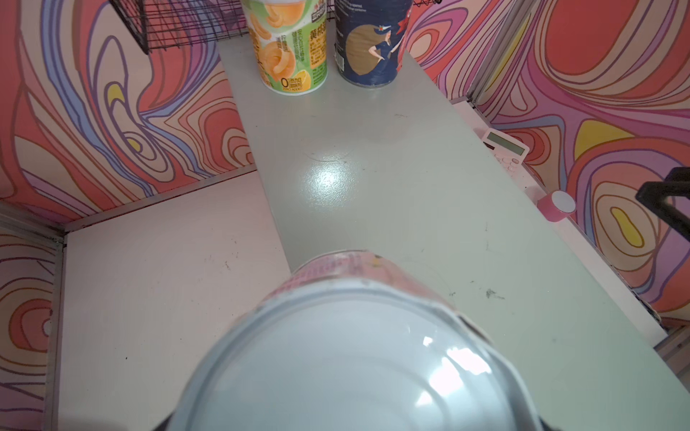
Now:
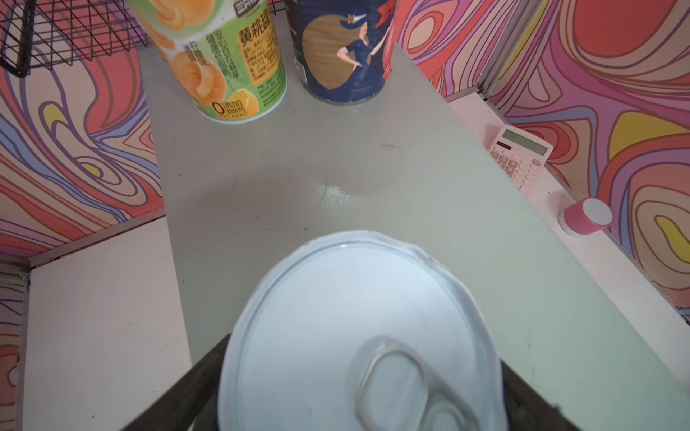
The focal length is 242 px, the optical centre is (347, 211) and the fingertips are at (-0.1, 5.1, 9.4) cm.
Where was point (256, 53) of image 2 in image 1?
[316, 46]
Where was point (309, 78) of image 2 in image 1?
[346, 67]
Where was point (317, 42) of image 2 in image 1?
[356, 42]
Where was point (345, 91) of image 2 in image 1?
[371, 77]
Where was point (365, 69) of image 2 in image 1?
[386, 61]
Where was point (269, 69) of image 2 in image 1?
[321, 58]
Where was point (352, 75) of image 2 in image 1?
[377, 65]
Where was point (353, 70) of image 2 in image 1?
[378, 61]
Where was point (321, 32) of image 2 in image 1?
[360, 35]
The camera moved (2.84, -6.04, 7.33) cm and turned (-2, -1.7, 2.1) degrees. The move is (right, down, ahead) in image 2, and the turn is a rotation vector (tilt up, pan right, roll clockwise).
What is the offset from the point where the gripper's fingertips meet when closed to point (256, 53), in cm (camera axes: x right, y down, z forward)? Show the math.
Same point in image 1: (316, 46)
Lens distortion: small
Without the rotation = (316, 46) rotated by (2, 1.7, -2.1) degrees = (316, 35)
Shift in x = 316 − 256 = 60 px
Pixels from centre = 316 − 347 = -31 px
Depth = (focal length × move right − pixels from centre × move ahead) / shift = (242 × 2.84 − (-31) × 7.33) / 60 = (687.28 − (-227.23)) / 60 = 914.51 / 60 = 15.2 cm
Right of the camera ≈ -5.7 cm
Down from the camera ≈ -9.3 cm
Offset = (right, down, depth) − fingertips = (-5.7, -9.3, 15.2) − (-0.1, 5.1, 9.4) = (-5.6, -14.4, 5.8) cm
Would closing now pinch that exact spot? no
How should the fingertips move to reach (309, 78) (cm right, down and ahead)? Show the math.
Same point in image 1: (346, 67)
Lens distortion: small
Without the rotation = (346, 67) rotated by (2, 1.7, -2.1) degrees = (348, 55)
Shift in x = 348 − 309 = 39 px
Pixels from centre = 348 − 347 = 1 px
Depth = (focal length × move right − pixels from centre × move ahead) / shift = (242 × 2.84 − 1 × 7.33) / 39 = (687.28 − 7.33) / 39 = 679.95 / 39 = 17.4 cm
Right of the camera ≈ -2.7 cm
Down from the camera ≈ -8.9 cm
Offset = (right, down, depth) − fingertips = (-2.7, -8.9, 17.4) − (-0.1, 5.1, 9.4) = (-2.6, -14.0, 8.0) cm
Would closing now pinch that exact spot? no
